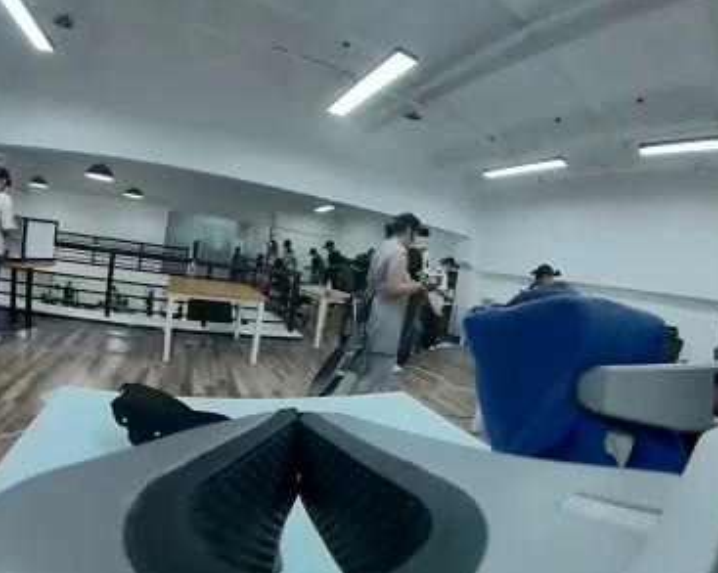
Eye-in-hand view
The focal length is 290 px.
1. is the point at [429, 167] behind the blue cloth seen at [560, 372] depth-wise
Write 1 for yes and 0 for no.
1
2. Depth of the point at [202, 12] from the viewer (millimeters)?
I'd estimate 2033 millimeters.
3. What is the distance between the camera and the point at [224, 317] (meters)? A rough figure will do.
It's 4.13 meters away.
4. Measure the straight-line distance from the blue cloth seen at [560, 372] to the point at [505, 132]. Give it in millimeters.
About 4695 millimeters.
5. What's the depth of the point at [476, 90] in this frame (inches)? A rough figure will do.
Somewhere near 121 inches.
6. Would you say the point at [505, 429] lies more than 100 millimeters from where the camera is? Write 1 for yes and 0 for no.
1
